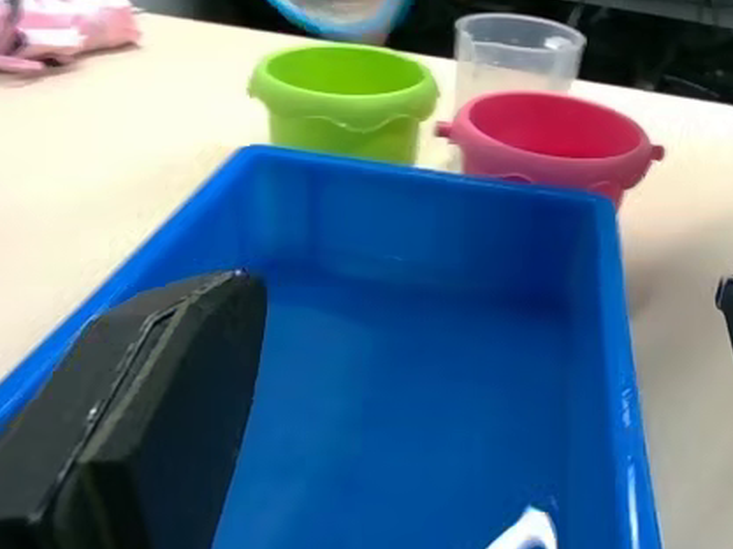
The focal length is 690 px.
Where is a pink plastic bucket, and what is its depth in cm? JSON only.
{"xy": [528, 125], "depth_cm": 45.6}
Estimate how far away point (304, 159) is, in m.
0.357
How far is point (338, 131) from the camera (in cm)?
40.9
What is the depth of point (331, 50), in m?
0.492
